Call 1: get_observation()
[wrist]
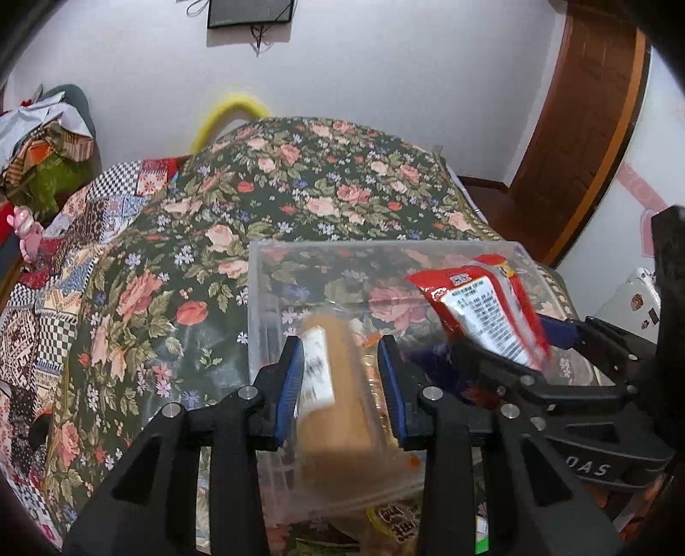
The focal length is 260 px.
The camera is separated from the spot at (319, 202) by 419 mm.
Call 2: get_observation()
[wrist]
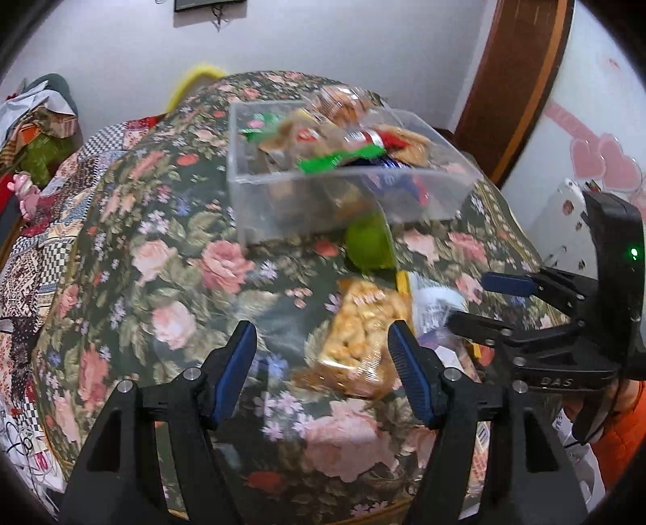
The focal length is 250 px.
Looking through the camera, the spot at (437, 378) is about 72 mm away.
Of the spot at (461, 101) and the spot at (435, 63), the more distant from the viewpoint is the spot at (461, 101).
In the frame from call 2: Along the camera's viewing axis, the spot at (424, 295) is 173 mm out.
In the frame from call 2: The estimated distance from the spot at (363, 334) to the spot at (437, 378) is 72 mm.
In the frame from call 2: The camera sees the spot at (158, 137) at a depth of 373 mm.
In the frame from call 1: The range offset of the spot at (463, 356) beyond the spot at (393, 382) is 36 mm.
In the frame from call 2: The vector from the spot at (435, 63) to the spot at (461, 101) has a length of 505 mm.
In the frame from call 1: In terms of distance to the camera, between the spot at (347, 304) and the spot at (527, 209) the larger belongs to the spot at (527, 209).
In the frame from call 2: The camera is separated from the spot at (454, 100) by 1695 mm.
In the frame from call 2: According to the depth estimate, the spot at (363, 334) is 142 mm from the camera.
